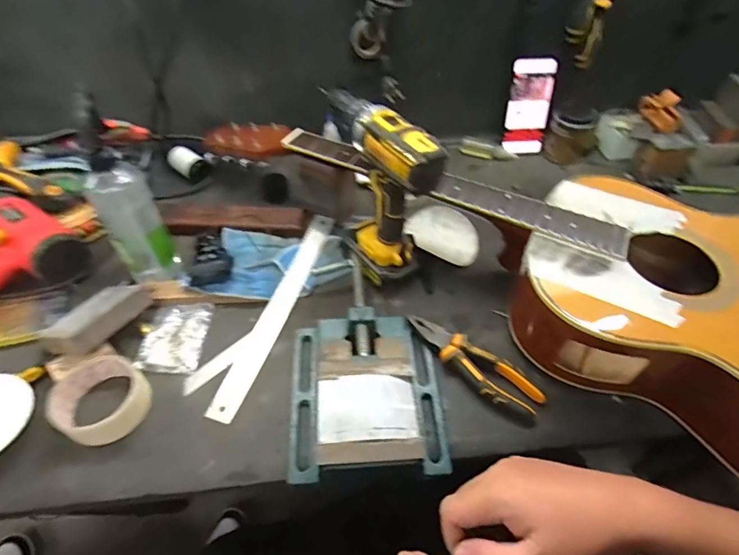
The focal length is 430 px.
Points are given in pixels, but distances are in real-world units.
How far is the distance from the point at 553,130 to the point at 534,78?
9.8 cm

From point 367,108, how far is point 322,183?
0.522 feet

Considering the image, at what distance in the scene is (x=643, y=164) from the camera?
80.1 centimetres

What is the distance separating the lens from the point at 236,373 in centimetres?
51.3

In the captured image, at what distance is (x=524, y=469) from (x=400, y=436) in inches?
4.45

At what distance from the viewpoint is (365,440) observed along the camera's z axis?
1.342 feet

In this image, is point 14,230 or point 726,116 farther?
point 726,116

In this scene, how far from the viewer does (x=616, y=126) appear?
0.810 meters

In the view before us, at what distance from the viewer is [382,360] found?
1.532 ft

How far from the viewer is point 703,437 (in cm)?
46.1

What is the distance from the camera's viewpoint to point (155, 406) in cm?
47.5

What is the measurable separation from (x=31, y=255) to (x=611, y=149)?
0.951 m

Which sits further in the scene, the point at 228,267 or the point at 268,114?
the point at 268,114

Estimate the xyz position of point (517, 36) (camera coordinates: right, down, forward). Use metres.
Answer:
(0.255, -0.415, 0.744)

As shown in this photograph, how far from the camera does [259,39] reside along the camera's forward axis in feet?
2.245

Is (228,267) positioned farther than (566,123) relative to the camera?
No

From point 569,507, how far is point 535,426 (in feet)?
0.507

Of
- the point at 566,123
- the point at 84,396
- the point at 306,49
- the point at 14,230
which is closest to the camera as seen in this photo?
the point at 84,396

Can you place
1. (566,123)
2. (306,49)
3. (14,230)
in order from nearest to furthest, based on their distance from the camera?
1. (14,230)
2. (306,49)
3. (566,123)

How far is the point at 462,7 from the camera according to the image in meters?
0.695

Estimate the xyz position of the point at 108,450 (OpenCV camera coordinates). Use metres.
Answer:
(-0.262, 0.174, 0.434)

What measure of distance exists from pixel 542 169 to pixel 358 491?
63.0cm

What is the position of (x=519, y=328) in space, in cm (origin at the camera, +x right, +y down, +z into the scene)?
(18.6, 6.4, 53.6)
